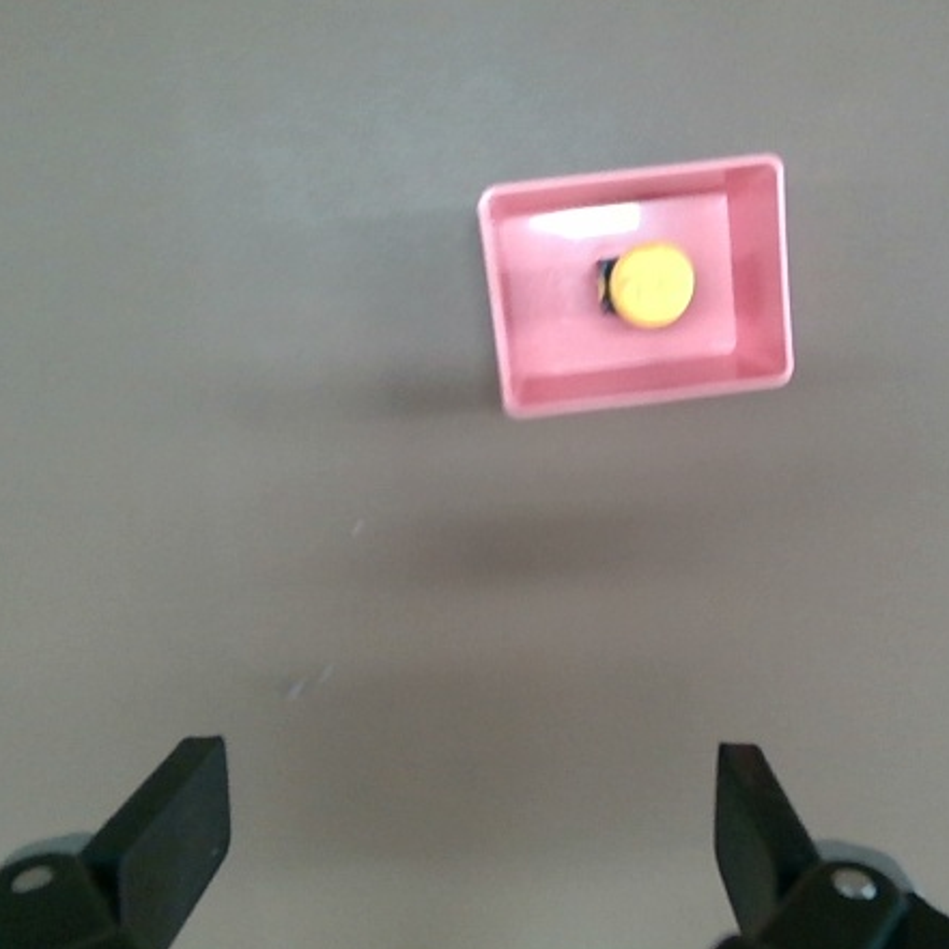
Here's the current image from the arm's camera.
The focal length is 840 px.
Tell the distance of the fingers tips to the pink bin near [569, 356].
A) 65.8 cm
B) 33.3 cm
B

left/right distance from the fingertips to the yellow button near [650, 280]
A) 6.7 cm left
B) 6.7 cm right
B

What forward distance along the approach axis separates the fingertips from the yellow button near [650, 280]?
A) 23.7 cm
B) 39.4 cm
A

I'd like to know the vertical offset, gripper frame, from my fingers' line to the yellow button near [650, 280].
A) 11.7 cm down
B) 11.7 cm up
B

